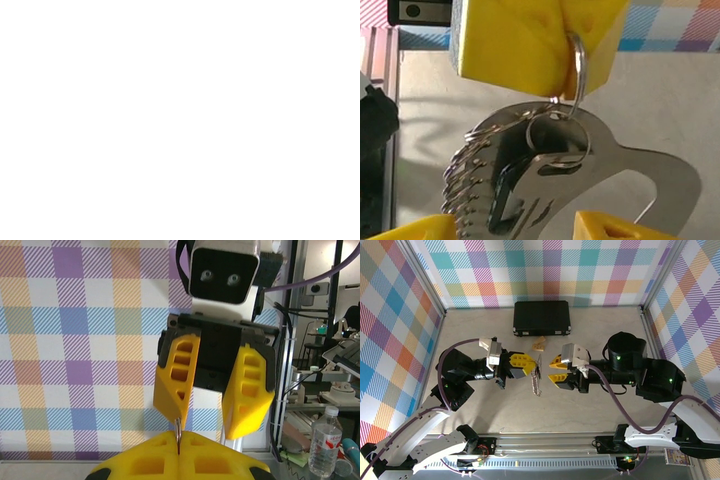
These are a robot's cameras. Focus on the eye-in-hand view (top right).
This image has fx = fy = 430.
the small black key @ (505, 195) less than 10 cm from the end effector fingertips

Yes.

